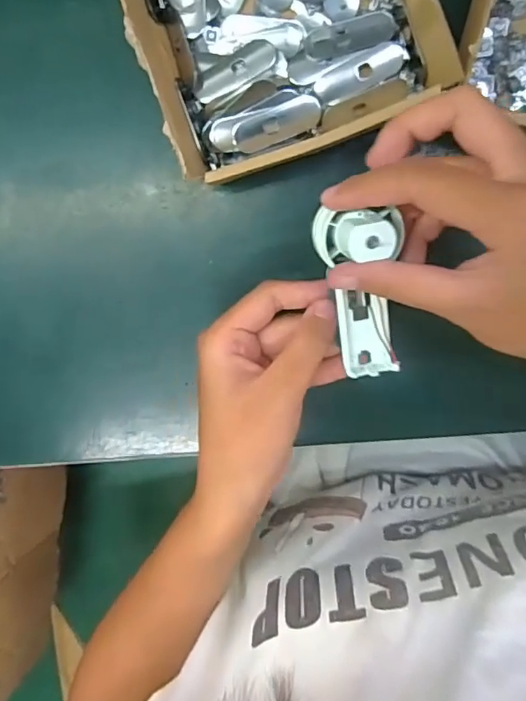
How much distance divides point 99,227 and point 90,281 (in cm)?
3.5

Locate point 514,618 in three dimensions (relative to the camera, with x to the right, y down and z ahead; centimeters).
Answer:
(10.6, 11.1, 24.9)

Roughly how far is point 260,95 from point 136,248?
0.118 meters

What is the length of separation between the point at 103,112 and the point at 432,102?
200 mm

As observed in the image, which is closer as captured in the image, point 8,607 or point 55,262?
point 55,262

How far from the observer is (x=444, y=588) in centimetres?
27.9

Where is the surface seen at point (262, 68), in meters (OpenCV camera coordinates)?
(0.000, -0.159, 0.274)

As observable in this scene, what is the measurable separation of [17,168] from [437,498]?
34.5 centimetres

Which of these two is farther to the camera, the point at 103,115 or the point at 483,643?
the point at 103,115

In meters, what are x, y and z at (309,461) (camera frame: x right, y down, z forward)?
(0.036, 0.083, 0.435)

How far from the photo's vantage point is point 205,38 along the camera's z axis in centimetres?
28.0

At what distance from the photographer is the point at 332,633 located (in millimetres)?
276

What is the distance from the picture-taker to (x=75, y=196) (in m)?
0.316

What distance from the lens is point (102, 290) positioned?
328mm

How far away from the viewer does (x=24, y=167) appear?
315 mm

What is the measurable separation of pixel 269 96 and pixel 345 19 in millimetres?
62

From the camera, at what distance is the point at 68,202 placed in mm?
316

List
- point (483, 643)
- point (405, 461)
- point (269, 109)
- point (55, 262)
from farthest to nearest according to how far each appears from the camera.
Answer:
point (405, 461) → point (55, 262) → point (269, 109) → point (483, 643)

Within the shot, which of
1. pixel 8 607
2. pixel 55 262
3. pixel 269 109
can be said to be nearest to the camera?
pixel 269 109

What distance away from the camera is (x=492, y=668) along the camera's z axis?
0.768 ft

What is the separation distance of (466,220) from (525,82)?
145mm

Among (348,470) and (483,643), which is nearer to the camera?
(483,643)

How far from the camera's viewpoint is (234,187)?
1.003ft
